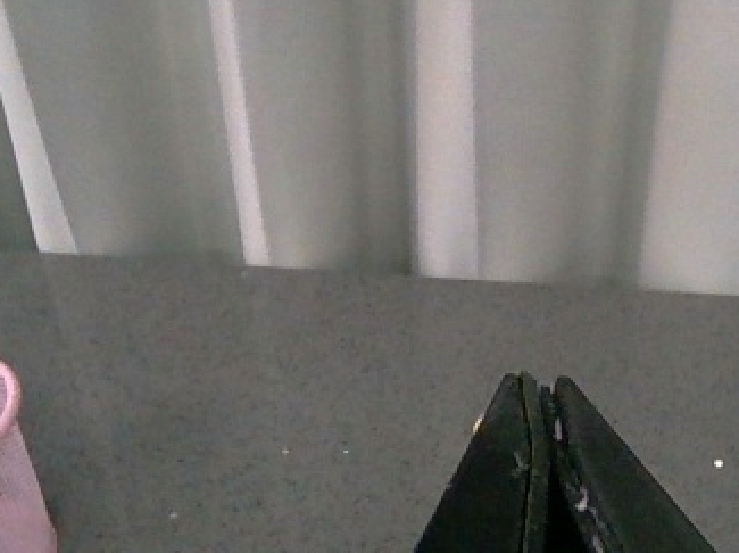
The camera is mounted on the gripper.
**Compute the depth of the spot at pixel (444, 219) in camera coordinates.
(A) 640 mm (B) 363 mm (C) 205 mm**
A

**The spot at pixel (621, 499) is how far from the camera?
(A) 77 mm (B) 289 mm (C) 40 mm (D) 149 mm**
A

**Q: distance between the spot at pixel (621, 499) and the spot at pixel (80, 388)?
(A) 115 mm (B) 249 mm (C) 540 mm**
C

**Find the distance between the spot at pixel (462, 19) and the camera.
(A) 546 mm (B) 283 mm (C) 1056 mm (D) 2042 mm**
A

